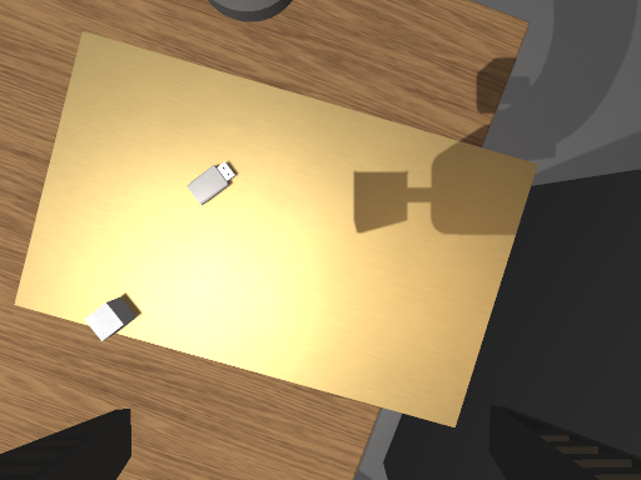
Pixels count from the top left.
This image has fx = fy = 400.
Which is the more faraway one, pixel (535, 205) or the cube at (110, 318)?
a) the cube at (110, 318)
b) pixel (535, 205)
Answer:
b)
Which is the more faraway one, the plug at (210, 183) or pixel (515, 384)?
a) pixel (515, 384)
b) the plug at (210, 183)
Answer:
a)
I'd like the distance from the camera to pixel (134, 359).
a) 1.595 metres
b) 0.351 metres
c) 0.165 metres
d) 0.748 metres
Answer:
b)
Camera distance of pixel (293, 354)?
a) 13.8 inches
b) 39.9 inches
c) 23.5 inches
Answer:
a)
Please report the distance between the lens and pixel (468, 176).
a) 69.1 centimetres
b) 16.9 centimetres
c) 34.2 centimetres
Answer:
c)
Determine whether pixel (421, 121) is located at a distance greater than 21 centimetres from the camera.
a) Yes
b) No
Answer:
a)
